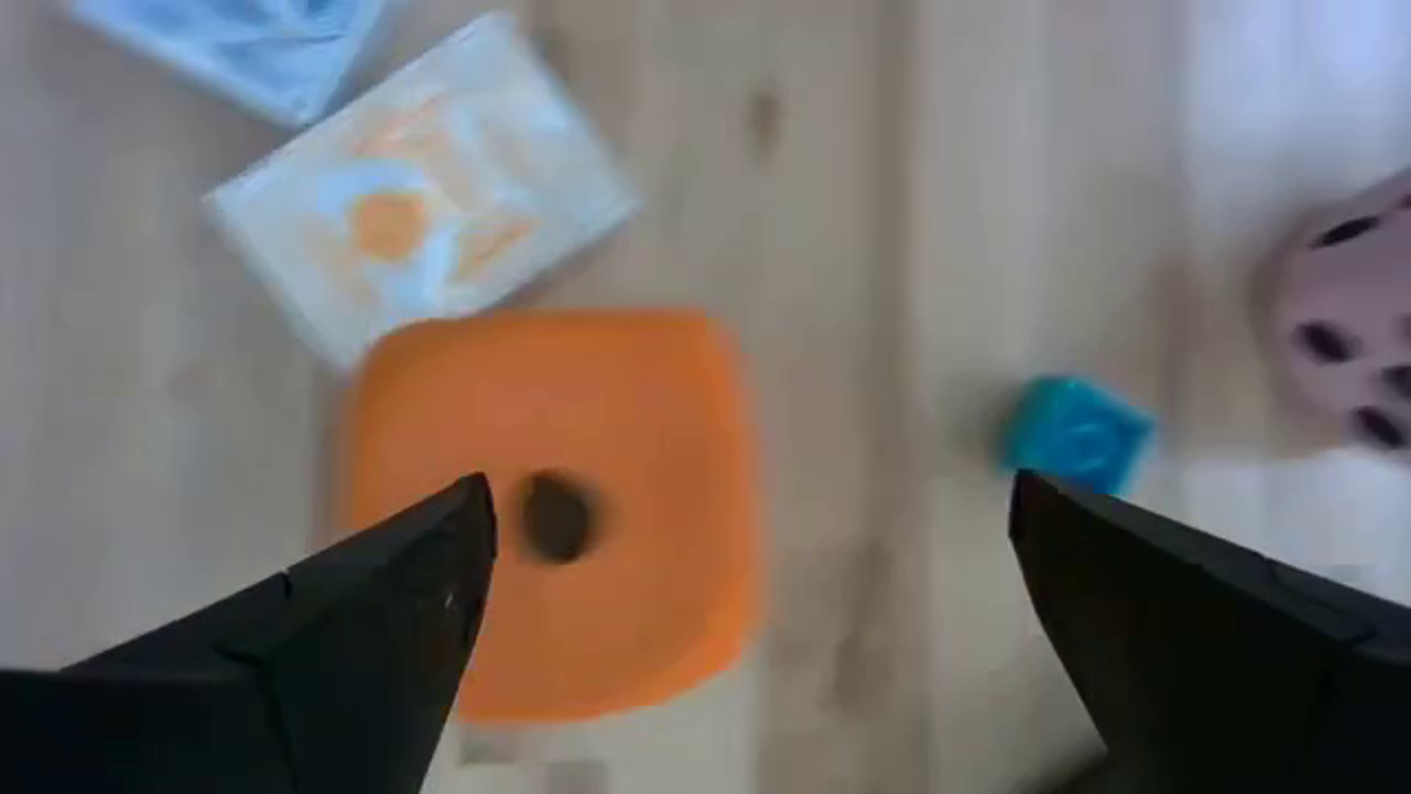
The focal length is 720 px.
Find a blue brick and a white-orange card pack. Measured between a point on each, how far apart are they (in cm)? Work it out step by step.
Blue brick: pixel (1081, 433), depth ≈ 21.5 cm
White-orange card pack: pixel (428, 199), depth ≈ 19.1 cm
Gap across the image ≈ 19.7 cm
Depth gap = 21.5 − 19.1 = 2.4 cm
Straight-line distance = √(gap across the image² + depth gap²) = √(19.7² + 2.4²) = 19.8 cm
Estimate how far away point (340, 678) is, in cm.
6.7
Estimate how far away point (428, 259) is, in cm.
19.1
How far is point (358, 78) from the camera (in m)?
0.204
